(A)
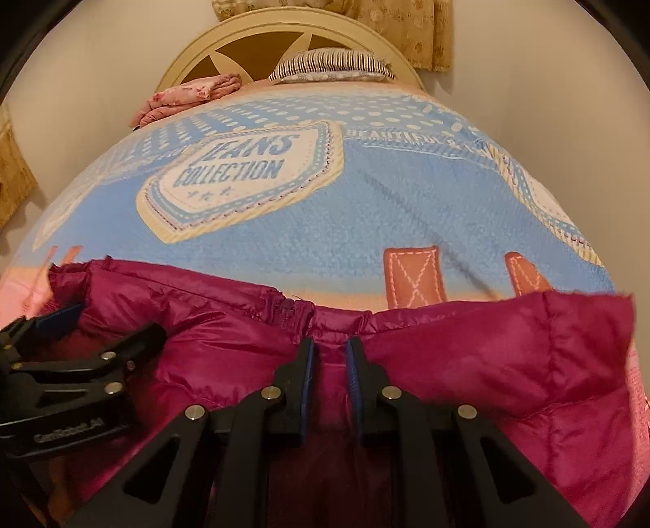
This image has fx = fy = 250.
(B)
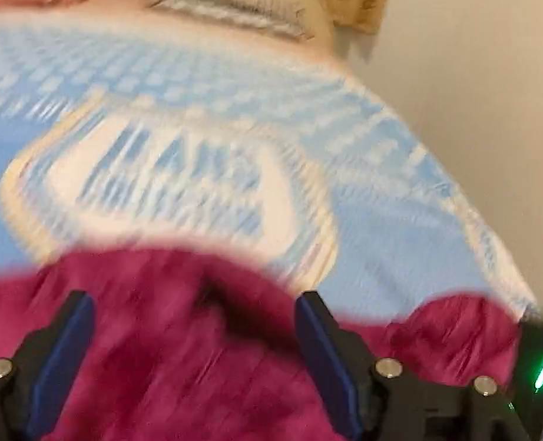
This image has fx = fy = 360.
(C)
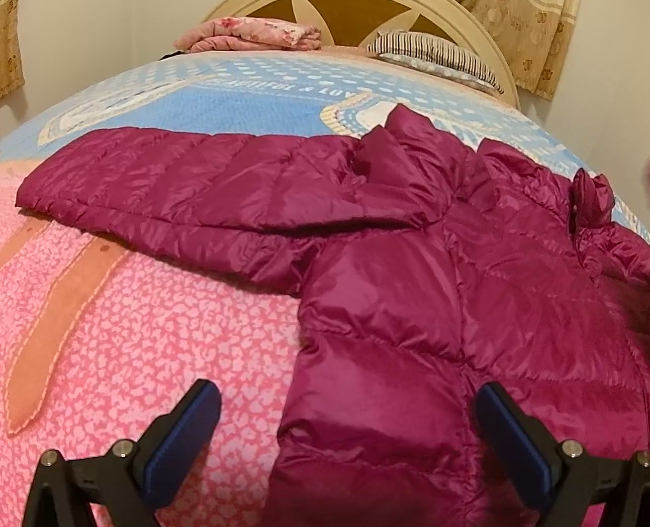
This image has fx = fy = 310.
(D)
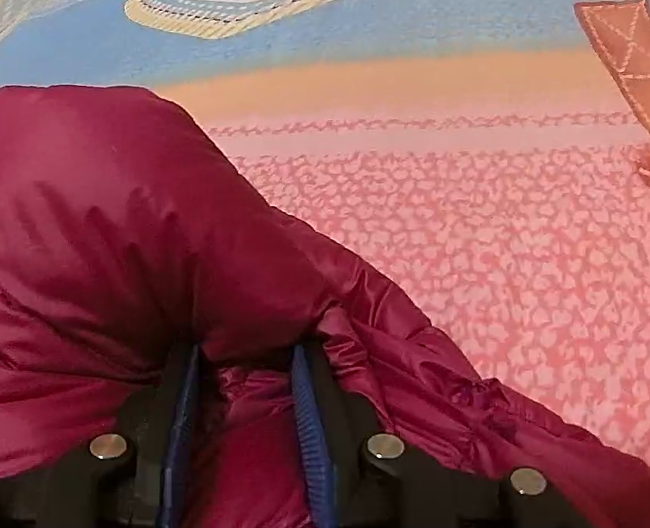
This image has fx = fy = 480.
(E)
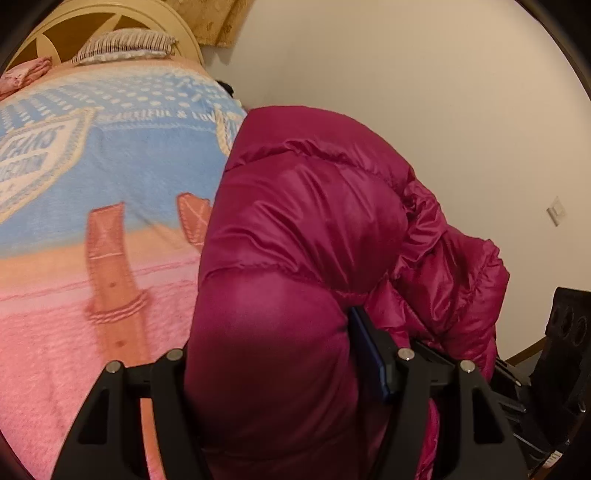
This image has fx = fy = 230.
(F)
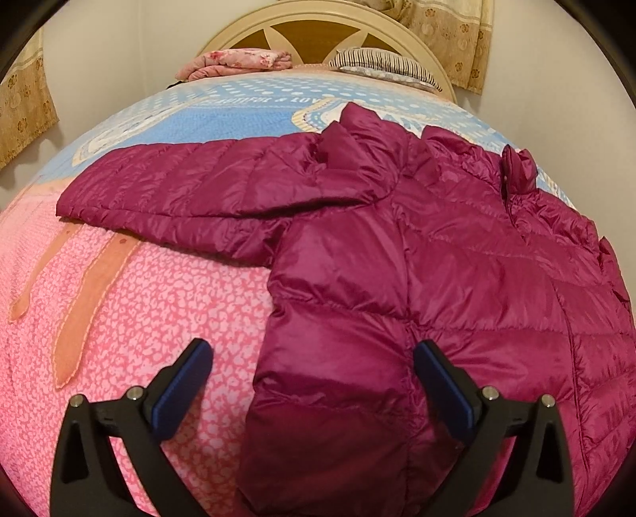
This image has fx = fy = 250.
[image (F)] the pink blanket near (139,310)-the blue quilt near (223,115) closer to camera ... the pink blanket
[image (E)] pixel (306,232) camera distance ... 93 mm
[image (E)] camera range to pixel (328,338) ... 85 mm
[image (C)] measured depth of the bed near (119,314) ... 123 mm
